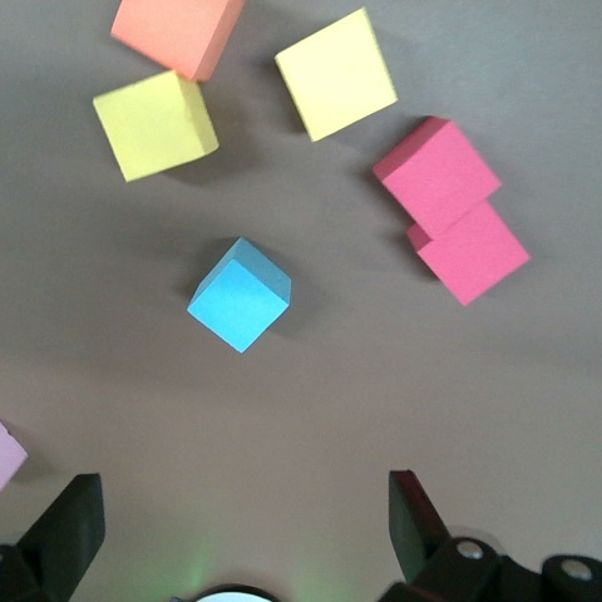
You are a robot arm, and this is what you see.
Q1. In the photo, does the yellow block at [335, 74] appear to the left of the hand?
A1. No.

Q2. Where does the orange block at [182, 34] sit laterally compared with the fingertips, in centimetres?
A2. 5.0 cm left.

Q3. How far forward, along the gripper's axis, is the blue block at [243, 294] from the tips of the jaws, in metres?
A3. 0.223 m.

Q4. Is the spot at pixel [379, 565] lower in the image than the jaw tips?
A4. Yes.

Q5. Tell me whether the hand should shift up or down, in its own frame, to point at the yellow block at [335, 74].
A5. Up.

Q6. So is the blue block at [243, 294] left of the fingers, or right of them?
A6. Left.

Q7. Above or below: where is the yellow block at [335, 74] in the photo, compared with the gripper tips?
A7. Above.

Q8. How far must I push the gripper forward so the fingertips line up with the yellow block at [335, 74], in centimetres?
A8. 17.1 cm.

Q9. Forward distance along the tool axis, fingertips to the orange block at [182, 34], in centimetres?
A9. 17.5 cm.

